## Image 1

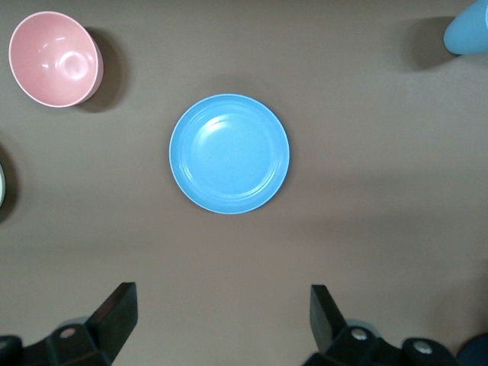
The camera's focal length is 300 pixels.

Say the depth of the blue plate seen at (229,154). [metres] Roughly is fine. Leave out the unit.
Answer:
0.50
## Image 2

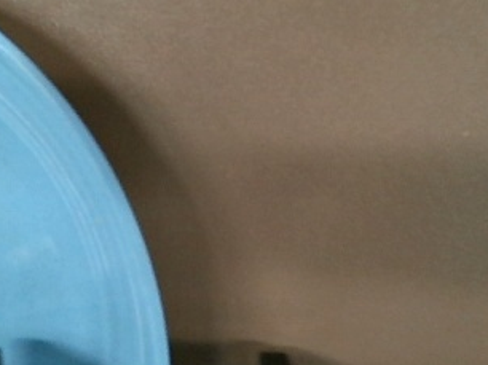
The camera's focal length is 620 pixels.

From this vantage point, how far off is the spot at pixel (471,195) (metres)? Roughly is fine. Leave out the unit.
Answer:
0.15
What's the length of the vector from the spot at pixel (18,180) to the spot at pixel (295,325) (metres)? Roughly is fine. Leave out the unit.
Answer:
0.08
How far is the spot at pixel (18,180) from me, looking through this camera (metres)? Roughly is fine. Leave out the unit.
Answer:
0.14
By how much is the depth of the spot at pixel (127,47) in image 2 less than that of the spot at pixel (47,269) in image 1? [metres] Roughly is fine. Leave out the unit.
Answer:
0.42
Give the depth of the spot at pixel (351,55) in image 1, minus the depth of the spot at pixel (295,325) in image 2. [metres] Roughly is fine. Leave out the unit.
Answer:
0.32
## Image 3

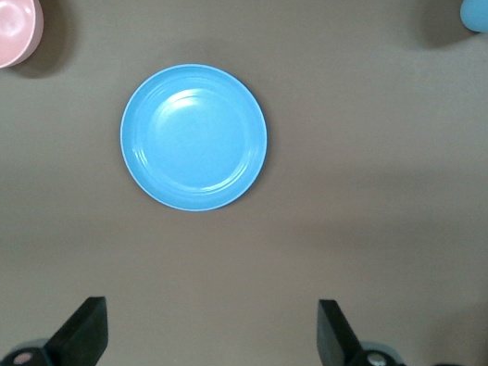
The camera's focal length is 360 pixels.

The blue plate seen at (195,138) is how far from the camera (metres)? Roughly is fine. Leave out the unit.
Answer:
0.50
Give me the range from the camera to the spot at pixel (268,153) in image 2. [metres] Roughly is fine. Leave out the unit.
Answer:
0.15
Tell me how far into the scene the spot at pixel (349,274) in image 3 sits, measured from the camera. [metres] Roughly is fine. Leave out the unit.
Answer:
0.54
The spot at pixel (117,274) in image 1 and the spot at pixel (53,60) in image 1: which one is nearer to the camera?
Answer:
spot at pixel (53,60) in image 1
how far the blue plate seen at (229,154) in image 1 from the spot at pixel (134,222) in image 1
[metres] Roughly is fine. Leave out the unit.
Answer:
0.22
